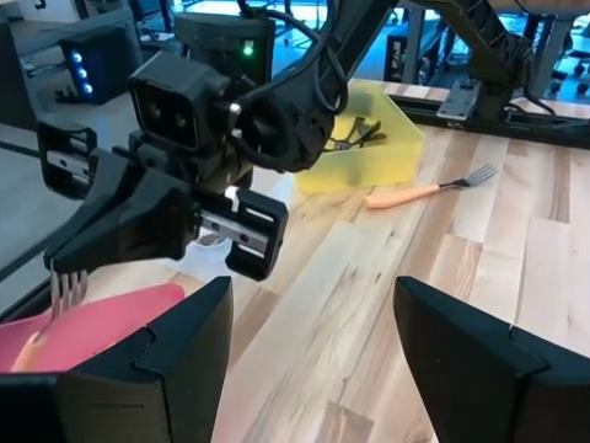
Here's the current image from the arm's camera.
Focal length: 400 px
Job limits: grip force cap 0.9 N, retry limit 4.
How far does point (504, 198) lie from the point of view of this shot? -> Around 21.6 inches.
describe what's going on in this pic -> A robot gripper on the left has a fork pointing down near a shallow dish, while another fork lies on the wood table and more utensils sit in a container behind.
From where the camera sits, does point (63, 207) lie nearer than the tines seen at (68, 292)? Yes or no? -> no
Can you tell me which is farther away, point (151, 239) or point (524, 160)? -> The farther one is point (524, 160).
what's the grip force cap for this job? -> The grip force cap is 0.9 N.
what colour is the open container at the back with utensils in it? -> It's yellow.
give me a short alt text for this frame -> A black robot arm holds a fork over a wooden tabletop, seen from another gripper's camera.
